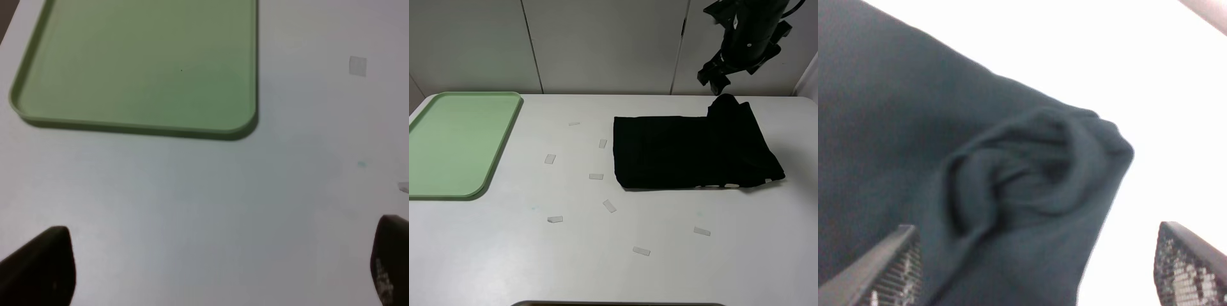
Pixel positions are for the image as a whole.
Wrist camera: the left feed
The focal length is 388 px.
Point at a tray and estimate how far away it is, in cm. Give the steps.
Pixel: (141, 64)
Edge pixels: (18, 70), (257, 70)
Apparent size = 257 - 18 = 239 px
Real size ≈ 27.1 cm
Distance from the camera = focal length * real size / apparent size = 388 * 27.1 / 239 = 44.0 cm
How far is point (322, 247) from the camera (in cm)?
36.0
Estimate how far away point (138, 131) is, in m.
0.415
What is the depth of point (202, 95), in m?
0.438
